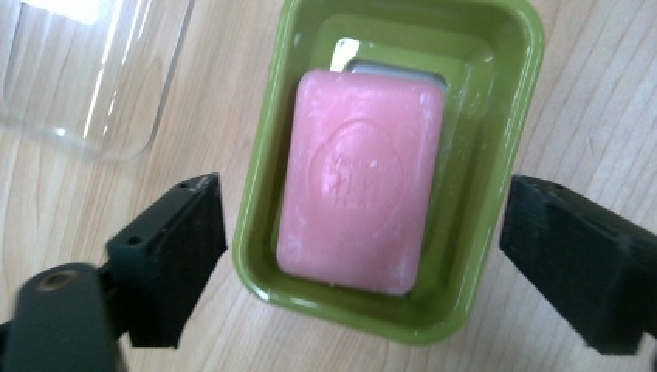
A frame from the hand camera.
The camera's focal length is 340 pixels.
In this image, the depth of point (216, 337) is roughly 6.8 in.
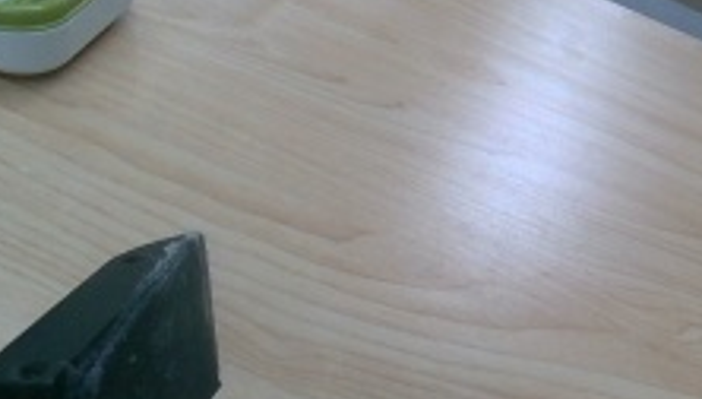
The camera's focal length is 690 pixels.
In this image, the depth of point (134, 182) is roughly 11.3 in.
